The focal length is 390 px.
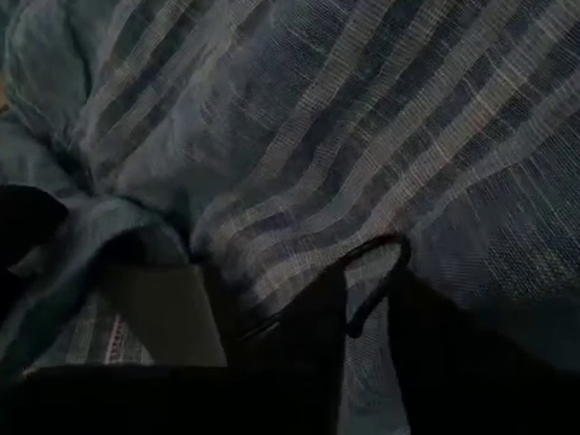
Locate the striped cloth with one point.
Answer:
(422, 133)

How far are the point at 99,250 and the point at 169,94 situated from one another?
0.087 metres

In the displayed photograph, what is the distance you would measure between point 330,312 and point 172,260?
0.150 metres

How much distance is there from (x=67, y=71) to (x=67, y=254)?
0.366ft

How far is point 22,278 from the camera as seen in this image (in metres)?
0.224

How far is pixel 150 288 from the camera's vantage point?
0.196 metres

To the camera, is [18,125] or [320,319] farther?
[18,125]

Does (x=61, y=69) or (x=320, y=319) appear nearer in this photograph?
(x=320, y=319)

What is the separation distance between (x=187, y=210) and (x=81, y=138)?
0.095 meters

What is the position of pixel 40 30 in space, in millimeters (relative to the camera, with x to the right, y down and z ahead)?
(-143, -108, 238)

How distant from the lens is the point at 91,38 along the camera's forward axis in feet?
0.745

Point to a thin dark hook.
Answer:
(404, 254)

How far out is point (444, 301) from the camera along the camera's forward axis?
8.0cm

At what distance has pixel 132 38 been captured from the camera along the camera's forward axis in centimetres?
20.3

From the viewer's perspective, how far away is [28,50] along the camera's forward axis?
0.246m

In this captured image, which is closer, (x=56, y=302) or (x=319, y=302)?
(x=319, y=302)

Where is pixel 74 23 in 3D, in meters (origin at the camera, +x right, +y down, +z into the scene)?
(-0.120, -0.109, 0.229)

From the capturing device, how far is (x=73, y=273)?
0.212 m

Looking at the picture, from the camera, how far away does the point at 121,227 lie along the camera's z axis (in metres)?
0.204
